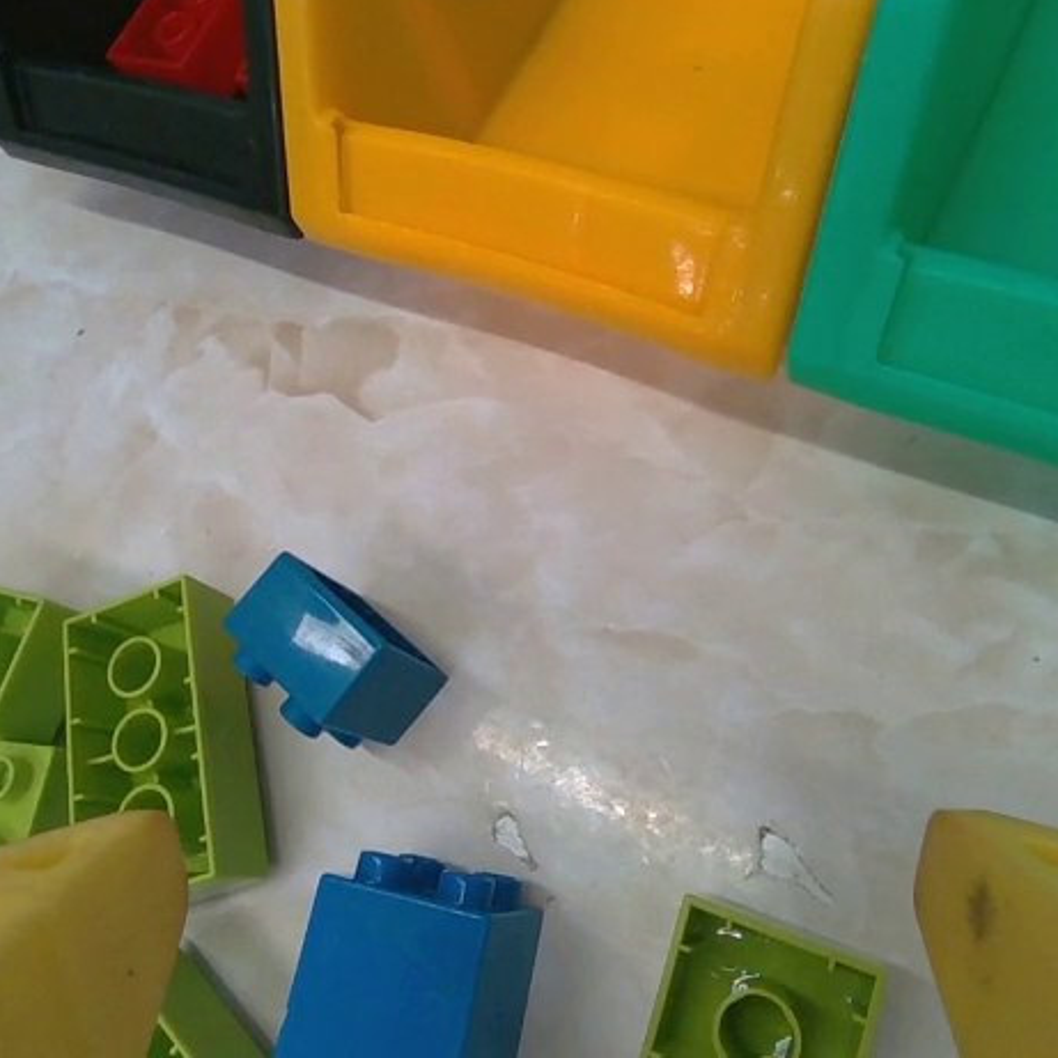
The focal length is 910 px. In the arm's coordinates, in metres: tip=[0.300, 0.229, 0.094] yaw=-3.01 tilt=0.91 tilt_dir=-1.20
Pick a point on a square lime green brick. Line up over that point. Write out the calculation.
Square lime green brick: pixel (753, 1013)
Going straight down, the gripper lands at: (680, 885)
Offset right in the image ≈ 0.013 m
Offset up in the image ≈ -0.020 m
Image right, in the arm's axes = (cos(yaw), sin(yaw)) = (cos(-3.01), sin(-3.01)) = (-0.991, -0.131)
Image up, in the arm's axes = (-sin(yaw), cos(yaw)) = (0.131, -0.991)
Move = offset right × image right + offset up × image up = 0.013 × (-0.991, -0.131) + (-0.020) × (0.131, -0.991) = (-0.016, 0.018) m
Target = tip + move = (0.300, 0.229) + (-0.016, 0.018) = (0.284, 0.247) m
Distance to move = √((-0.016)² + 0.018²) = 0.024 m
Lined up to begin with (within 0.02 m)? 0.024 ≥ 0.02, so no
